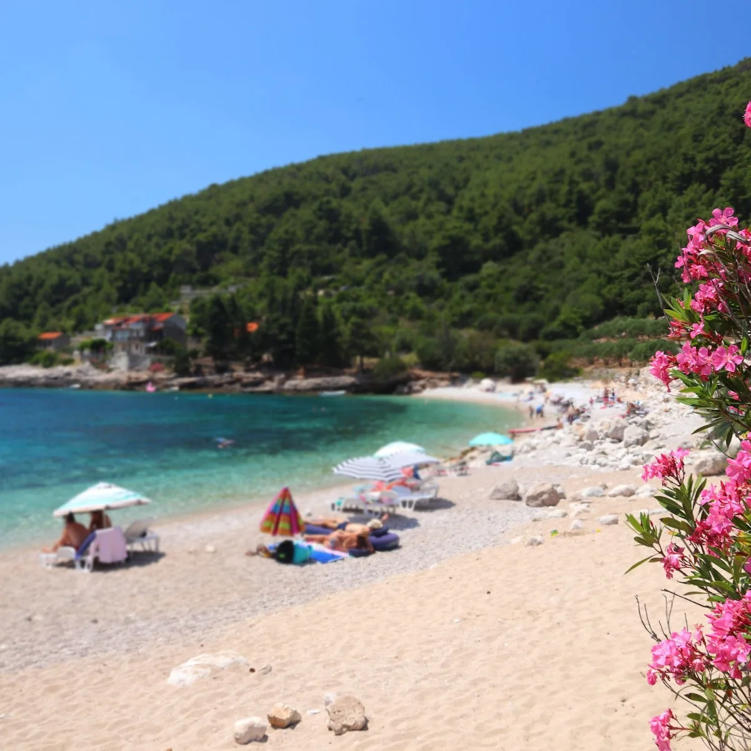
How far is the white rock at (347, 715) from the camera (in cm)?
430.9
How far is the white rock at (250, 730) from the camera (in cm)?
429.3
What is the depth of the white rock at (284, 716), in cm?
446.1
